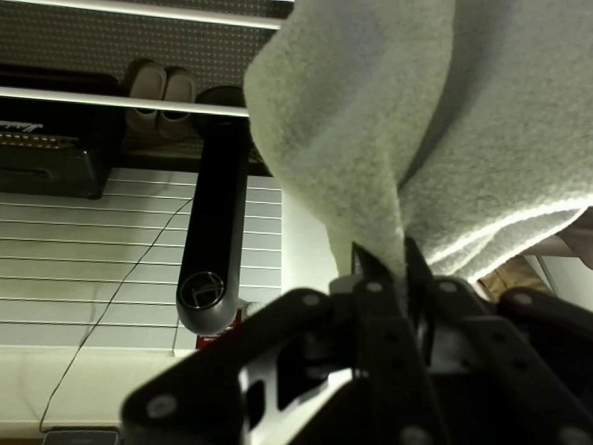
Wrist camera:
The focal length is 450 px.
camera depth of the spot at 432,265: 15.8 cm.
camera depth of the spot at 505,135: 14.4 cm.
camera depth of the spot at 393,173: 14.7 cm.
